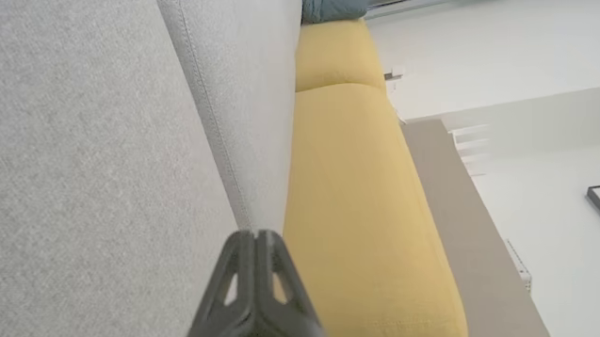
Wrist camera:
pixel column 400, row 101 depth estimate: 2.263 m
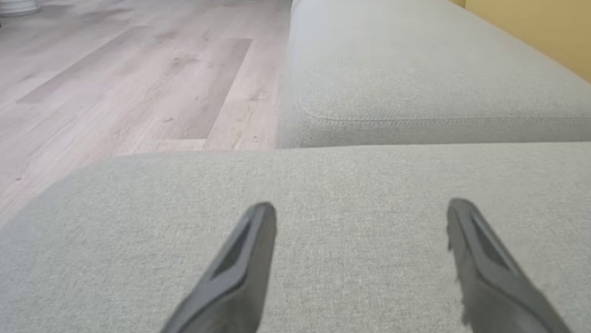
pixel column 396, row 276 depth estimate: 0.281 m
